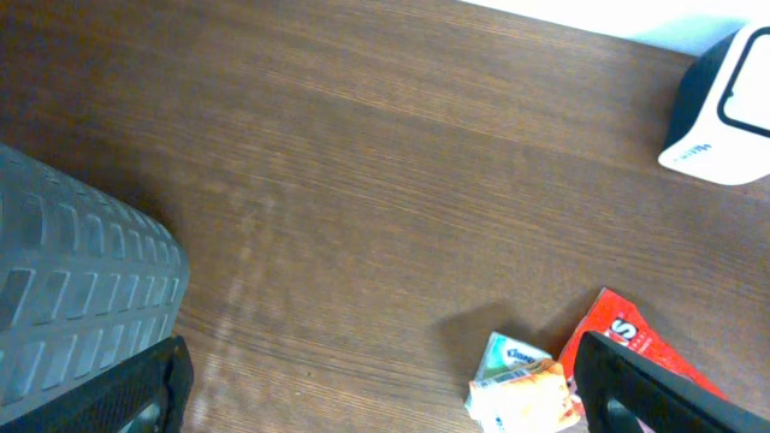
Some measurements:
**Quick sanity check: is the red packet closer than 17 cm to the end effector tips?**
no

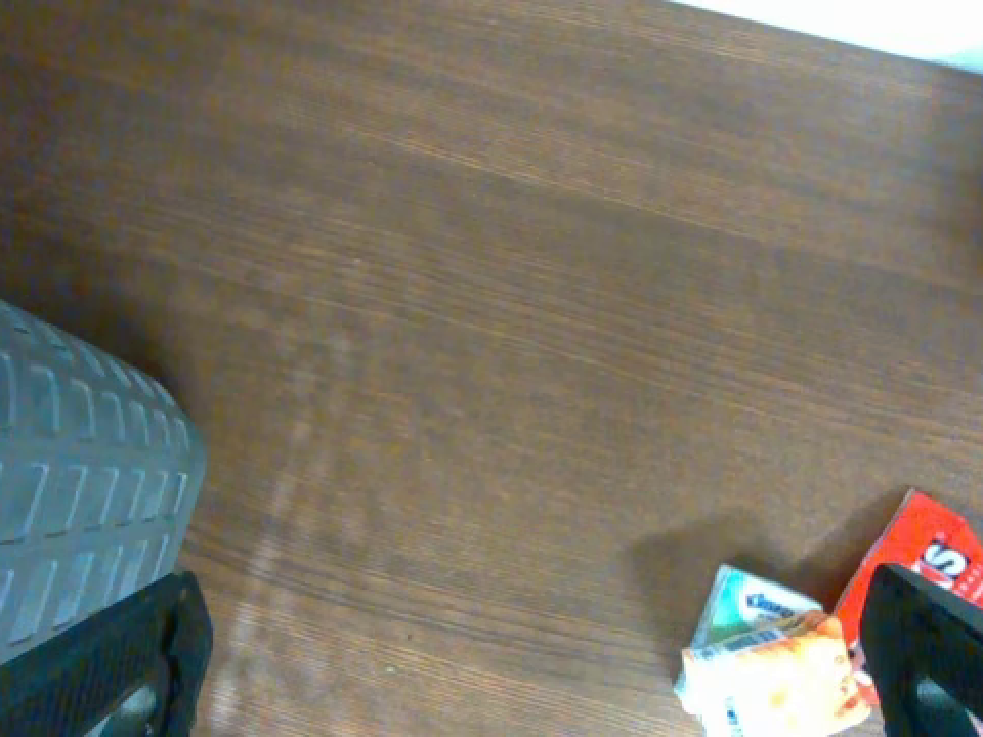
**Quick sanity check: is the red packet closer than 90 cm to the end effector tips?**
yes

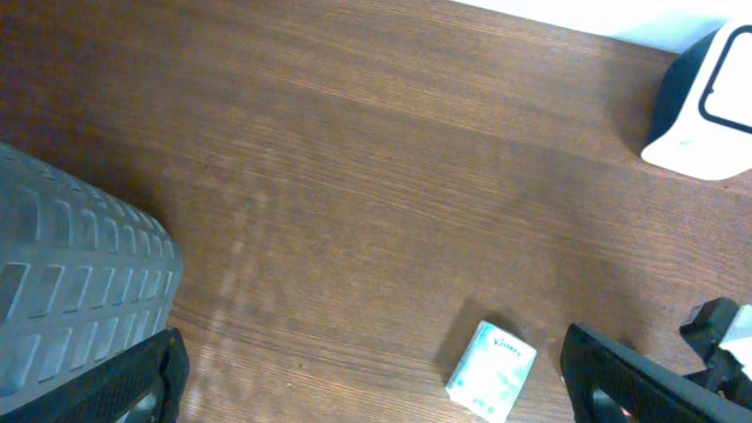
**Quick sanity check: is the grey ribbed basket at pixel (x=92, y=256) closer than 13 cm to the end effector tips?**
no

